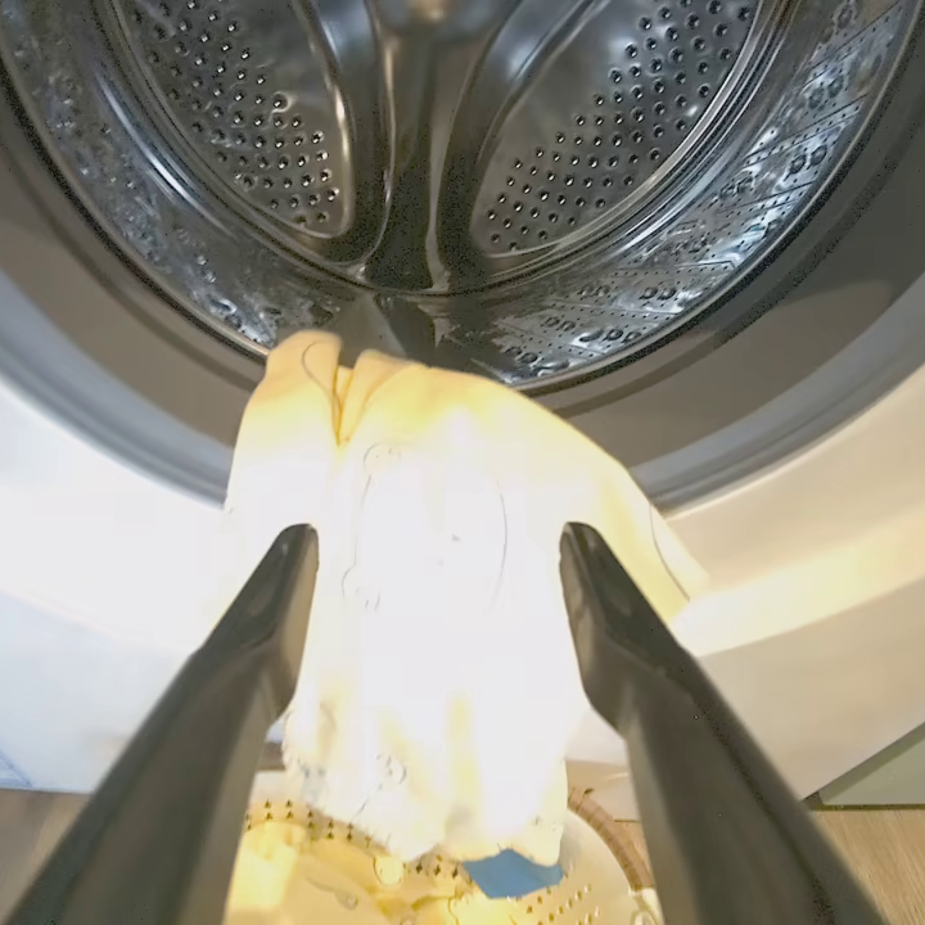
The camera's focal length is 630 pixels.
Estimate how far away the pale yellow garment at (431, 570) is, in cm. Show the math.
Physical size ≈ 16.8 cm
Edge pixels: (310, 802), (523, 397)
Size in the image = sqrt((523 - 310)^2 + (802 - 397)^2) = 458 px
Distance = focal length * physical size / size in the image = 630 * 16.8 / 458 = 23.1 cm
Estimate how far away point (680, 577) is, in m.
0.212
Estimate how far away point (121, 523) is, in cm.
24.3
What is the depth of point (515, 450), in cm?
22.1
